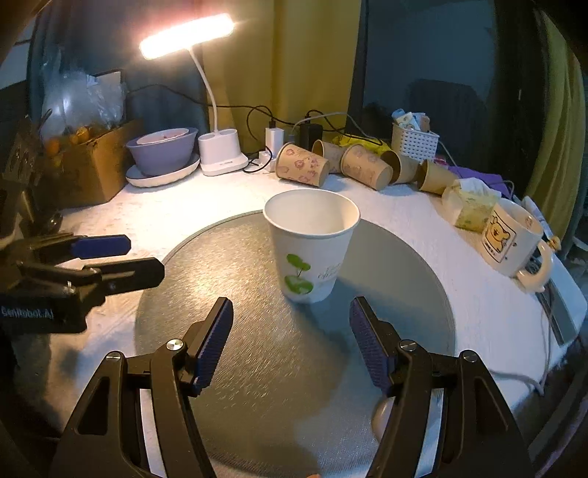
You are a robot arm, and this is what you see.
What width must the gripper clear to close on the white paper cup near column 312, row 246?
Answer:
about 58 mm
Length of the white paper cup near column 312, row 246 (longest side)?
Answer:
about 94 mm
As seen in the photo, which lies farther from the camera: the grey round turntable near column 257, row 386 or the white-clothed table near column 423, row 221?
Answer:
the white-clothed table
